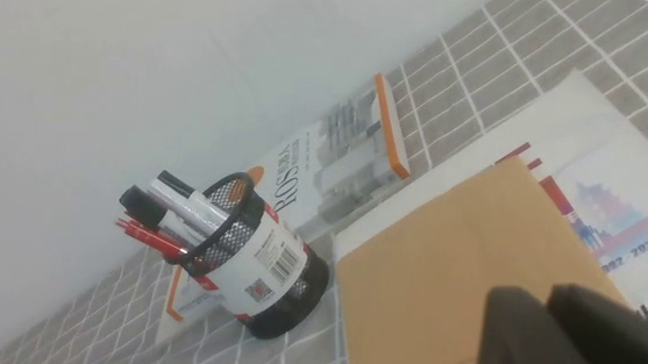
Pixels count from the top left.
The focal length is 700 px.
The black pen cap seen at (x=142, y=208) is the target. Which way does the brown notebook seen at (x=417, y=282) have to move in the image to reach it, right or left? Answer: left
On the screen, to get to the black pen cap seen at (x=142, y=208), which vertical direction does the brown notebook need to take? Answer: up
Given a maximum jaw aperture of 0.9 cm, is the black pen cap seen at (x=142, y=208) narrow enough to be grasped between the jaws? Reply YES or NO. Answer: NO
